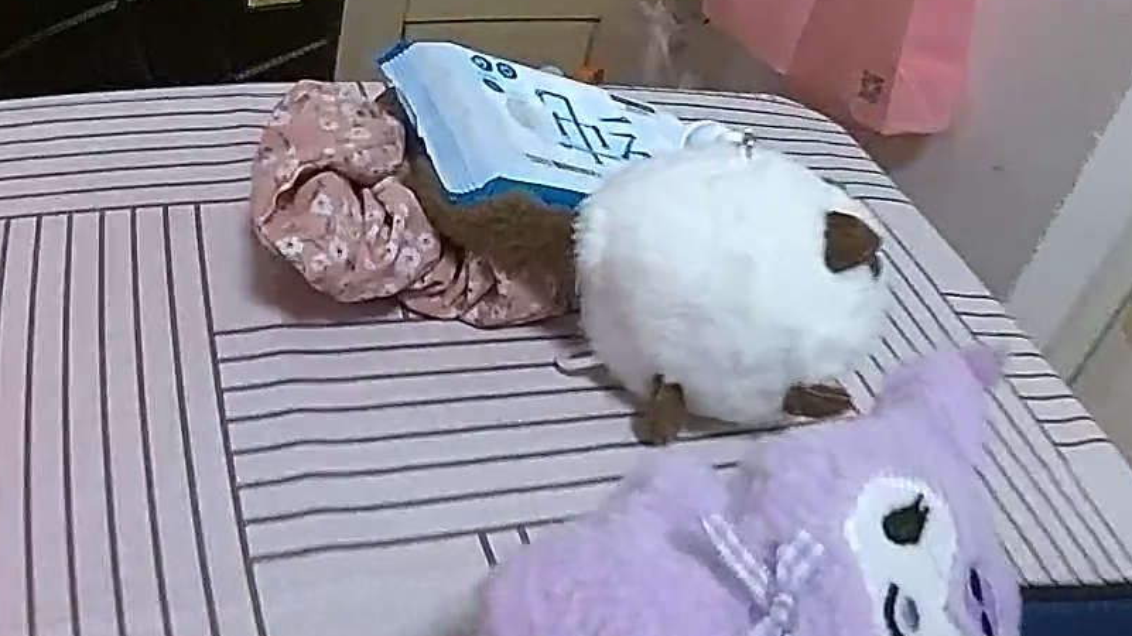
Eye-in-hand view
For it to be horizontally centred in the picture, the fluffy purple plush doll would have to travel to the left.
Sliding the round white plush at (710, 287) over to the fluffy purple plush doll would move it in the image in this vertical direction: down.
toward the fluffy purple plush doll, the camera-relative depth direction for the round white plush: closer
